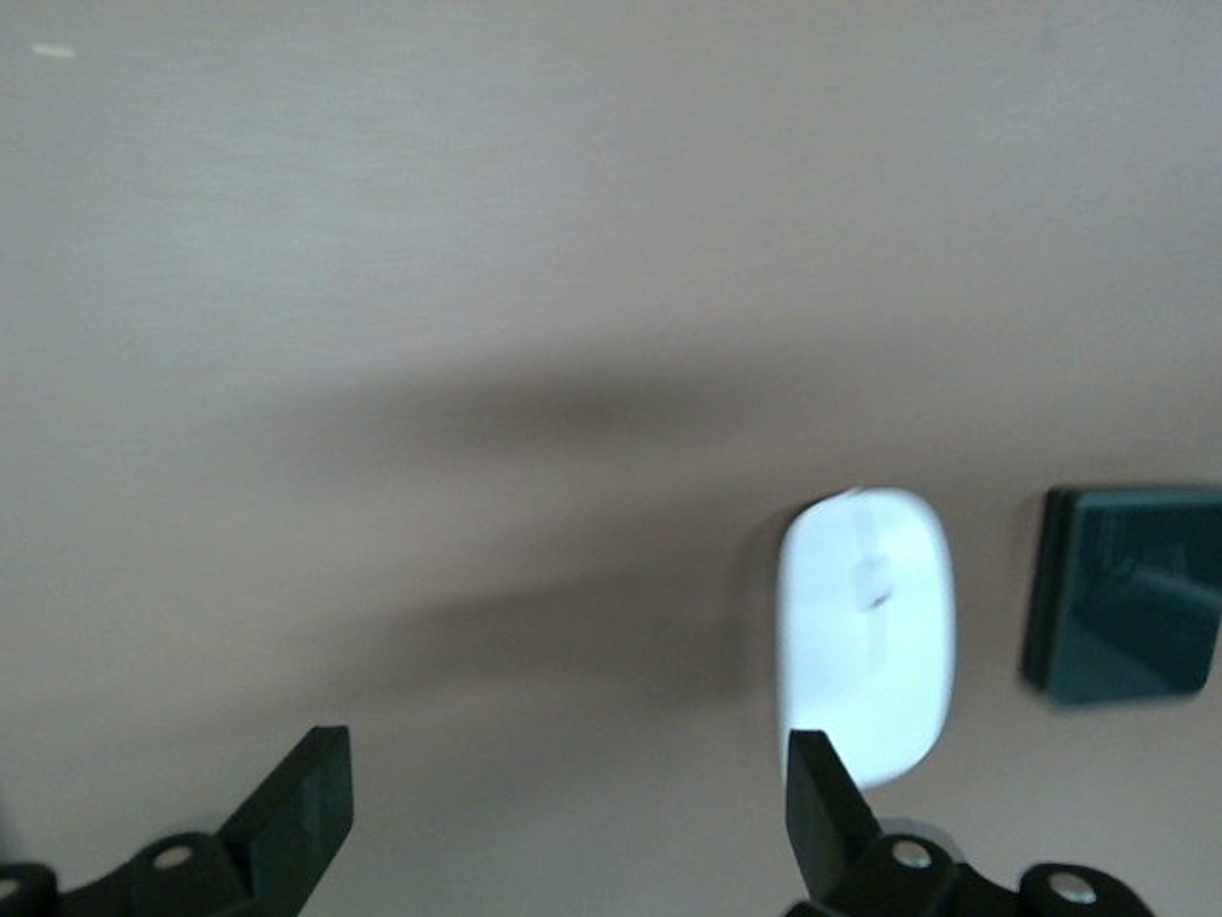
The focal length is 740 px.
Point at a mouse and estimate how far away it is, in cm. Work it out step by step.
Pixel: (863, 564)
Edge pixels: (776, 638), (953, 638)
Apparent size = 953 - 776 = 177 px
True size ~ 6.3 cm
Depth = focal length * true size / apparent size = 740 * 6.3 / 177 = 26.3 cm
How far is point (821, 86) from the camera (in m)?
0.23
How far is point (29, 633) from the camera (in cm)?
21.9
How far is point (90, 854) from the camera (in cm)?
23.8
